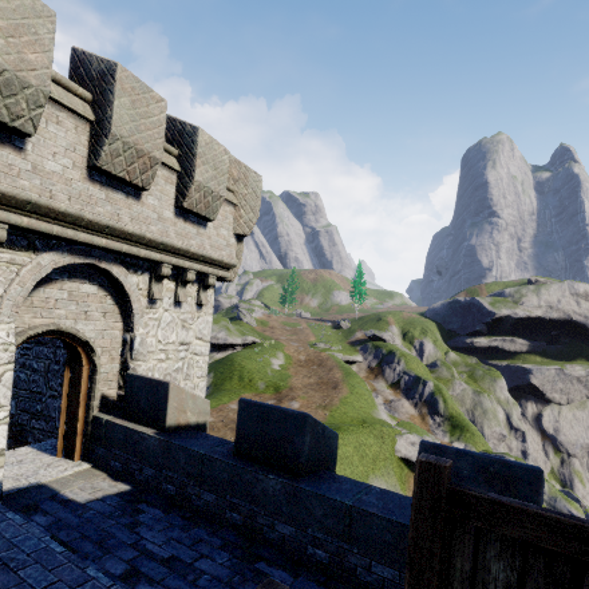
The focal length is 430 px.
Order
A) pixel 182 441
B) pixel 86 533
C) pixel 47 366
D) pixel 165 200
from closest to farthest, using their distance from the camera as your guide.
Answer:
1. pixel 86 533
2. pixel 182 441
3. pixel 165 200
4. pixel 47 366

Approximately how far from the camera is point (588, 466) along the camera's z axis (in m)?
61.6

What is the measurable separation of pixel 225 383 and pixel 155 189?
4001 cm

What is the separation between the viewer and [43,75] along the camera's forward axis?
6.06 m

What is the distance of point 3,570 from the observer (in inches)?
135

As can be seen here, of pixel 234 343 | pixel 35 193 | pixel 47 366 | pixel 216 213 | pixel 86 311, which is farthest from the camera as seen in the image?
pixel 234 343

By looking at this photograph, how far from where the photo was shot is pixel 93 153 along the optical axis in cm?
741

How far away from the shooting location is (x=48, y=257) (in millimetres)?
7243

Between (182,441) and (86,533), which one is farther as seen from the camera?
(182,441)

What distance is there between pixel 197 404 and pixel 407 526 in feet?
15.8

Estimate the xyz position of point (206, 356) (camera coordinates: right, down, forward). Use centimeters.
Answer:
(-260, 184, 1229)

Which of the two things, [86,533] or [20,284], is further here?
[20,284]

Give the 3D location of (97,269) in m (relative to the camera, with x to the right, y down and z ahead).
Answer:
(-4.12, -0.50, 8.66)

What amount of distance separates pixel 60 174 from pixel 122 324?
3.63 metres

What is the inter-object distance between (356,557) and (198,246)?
25.4ft

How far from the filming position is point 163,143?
937cm

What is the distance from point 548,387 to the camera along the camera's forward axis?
65726 millimetres

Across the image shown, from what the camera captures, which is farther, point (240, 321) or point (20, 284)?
point (240, 321)

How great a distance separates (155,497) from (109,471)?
4.89ft

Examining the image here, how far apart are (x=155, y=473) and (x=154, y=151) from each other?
609 centimetres

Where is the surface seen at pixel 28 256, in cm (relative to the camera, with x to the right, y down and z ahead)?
(-449, -64, 698)

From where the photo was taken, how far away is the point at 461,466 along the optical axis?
207 inches

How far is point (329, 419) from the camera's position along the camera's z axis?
38749 millimetres
